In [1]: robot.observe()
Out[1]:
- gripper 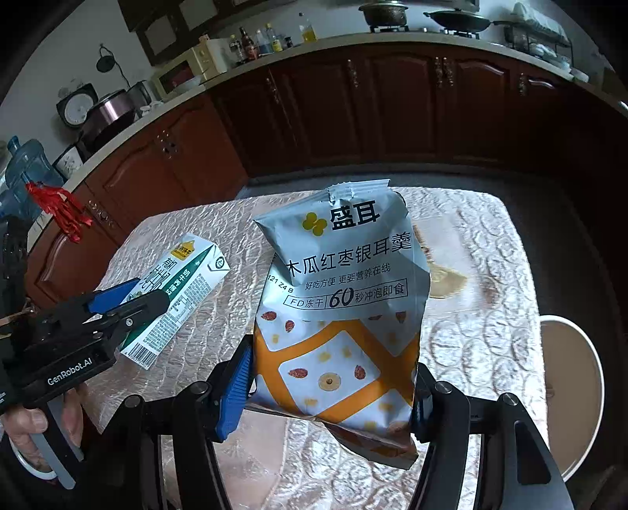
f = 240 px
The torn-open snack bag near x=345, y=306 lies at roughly 9.5 centimetres from the camera.
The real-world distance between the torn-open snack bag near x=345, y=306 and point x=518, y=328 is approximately 20.0 centimetres.
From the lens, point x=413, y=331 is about 7.7 centimetres away.
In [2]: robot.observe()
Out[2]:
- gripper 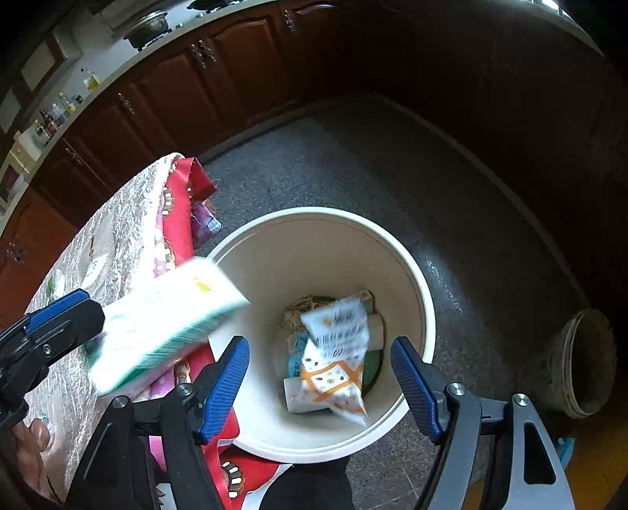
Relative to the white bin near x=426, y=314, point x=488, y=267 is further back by 43.9 centimetres.
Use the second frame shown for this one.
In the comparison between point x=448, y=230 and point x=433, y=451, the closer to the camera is point x=433, y=451.
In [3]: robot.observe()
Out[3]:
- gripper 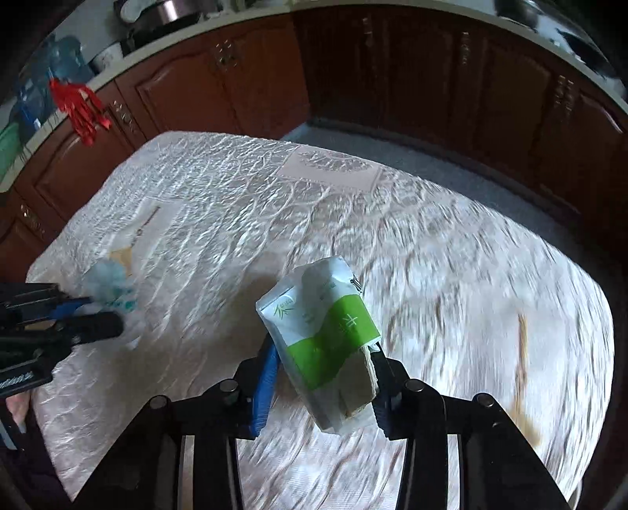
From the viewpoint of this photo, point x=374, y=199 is 18.3 centimetres away.
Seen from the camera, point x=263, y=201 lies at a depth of 19.9 centimetres.
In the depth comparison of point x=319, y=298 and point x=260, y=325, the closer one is point x=319, y=298.
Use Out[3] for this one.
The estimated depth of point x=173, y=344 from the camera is 14.7 centimetres.
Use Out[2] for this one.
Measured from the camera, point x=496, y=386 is 50.0 centimetres away.
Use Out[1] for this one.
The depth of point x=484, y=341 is 17.4 centimetres.
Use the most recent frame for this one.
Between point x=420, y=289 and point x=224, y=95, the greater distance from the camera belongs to point x=224, y=95.
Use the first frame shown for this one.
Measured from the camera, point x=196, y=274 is 16.0 centimetres away.
